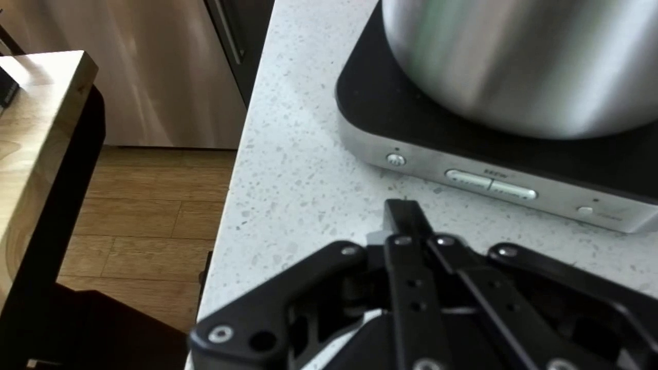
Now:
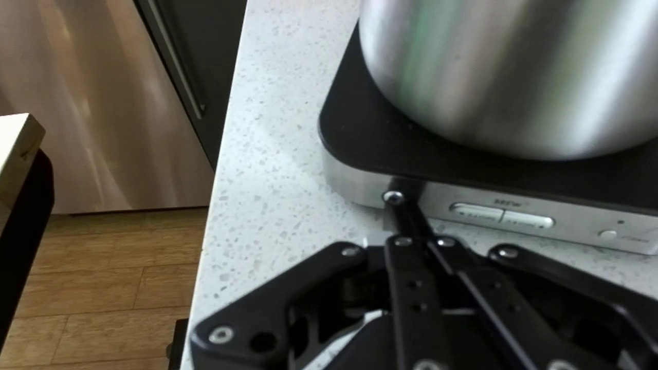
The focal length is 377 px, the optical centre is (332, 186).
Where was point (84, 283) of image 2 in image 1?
[128, 210]
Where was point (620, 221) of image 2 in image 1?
[595, 199]
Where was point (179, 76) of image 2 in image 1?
[221, 19]
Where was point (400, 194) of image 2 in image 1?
[402, 158]
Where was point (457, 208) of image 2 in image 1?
[451, 174]
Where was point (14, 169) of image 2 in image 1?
[72, 102]
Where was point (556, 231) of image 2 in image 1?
[539, 203]
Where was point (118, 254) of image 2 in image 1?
[159, 187]
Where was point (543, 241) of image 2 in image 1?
[528, 210]
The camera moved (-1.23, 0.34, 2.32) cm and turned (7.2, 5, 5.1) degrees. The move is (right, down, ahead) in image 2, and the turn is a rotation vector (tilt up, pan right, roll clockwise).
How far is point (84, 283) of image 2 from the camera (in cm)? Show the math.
In image 1: (128, 210)
Lens distortion: small
With the camera's turn undone = (128, 210) rotated by (-7.2, -5, -5.1) degrees = (84, 282)
Shift in y = 282 - 283 = -1 px, too small to triangulate
Estimated depth ≈ 113.9 cm
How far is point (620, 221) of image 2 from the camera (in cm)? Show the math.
In image 1: (595, 199)
Lens distortion: small
With the camera's turn undone = (595, 199) rotated by (-7.2, -5, -5.1) degrees = (553, 224)
Shift in x = 553 - 620 = -67 px
Pixels from centre = 553 - 332 = 221 px
Depth = (focal length · move right - pixels from centre · move ahead) / shift = (377 · (-1.23) - 221 · 2.32) / (-67) = (-463.71 - 512.72) / (-67) = -976.43 / (-67) = 14.6 cm
